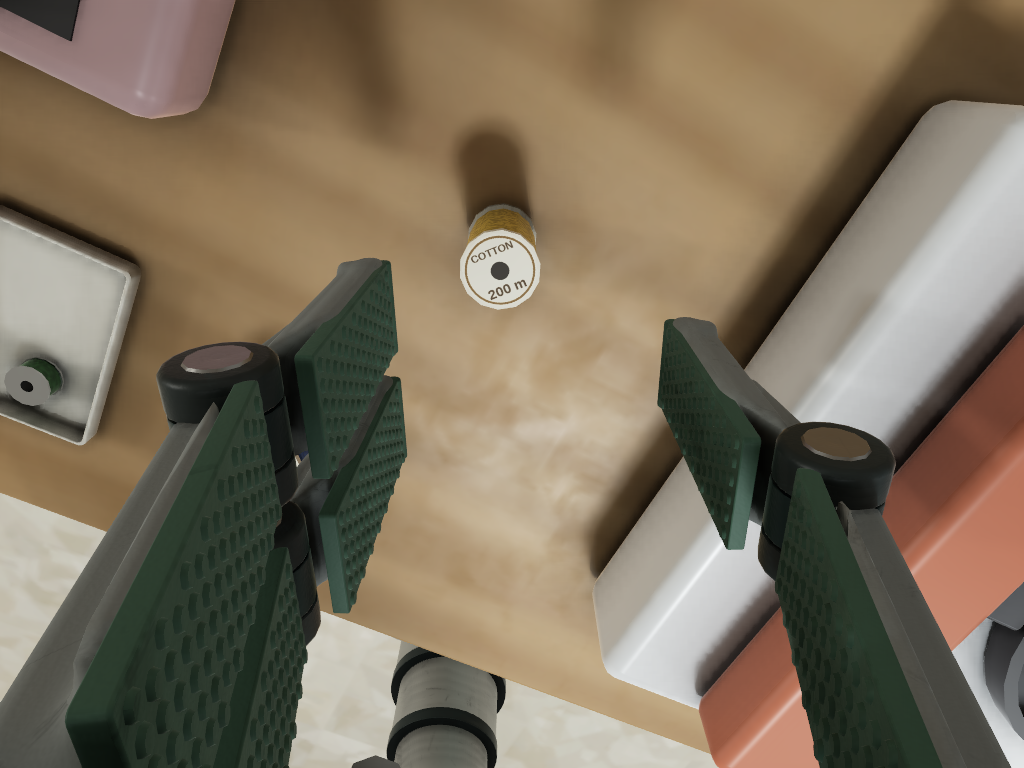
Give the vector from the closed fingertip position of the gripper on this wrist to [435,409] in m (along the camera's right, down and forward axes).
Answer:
(-0.043, 0.010, 0.172)

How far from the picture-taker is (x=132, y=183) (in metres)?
0.302

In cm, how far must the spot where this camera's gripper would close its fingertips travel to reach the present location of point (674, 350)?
4.0

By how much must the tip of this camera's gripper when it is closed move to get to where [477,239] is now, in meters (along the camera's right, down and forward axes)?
(-0.018, -0.057, 0.081)

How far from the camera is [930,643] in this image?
90mm

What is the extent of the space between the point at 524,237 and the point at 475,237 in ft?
0.060

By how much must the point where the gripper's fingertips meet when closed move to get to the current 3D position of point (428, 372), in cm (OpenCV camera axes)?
(-4.6, -0.9, 16.4)

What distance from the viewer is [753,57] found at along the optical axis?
280 millimetres

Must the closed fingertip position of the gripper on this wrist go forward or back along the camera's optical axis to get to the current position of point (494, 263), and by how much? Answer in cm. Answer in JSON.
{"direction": "forward", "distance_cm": 8.5}

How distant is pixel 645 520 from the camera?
1.163ft

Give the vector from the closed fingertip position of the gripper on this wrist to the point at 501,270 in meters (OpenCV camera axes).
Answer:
(-0.009, -0.046, 0.086)

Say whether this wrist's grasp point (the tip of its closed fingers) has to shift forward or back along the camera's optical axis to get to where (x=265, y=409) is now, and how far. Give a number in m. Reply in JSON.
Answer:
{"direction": "back", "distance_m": 0.058}

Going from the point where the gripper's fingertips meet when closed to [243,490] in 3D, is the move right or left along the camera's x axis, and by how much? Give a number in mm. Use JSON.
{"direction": "left", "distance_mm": 43}

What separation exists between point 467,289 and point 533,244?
35 millimetres

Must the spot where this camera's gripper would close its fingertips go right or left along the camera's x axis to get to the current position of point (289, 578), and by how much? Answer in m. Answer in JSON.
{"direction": "left", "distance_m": 0.045}

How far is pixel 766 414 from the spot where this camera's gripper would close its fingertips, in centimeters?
6.0

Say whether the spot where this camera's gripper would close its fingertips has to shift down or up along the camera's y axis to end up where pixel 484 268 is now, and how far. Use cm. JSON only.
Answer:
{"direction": "up", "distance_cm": 4.7}

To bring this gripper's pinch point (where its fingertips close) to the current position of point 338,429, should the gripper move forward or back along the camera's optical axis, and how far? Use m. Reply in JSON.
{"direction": "back", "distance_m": 0.040}

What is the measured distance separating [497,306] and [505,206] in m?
0.059

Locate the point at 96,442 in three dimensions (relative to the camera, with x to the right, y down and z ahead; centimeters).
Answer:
(-21.5, 3.0, 35.7)
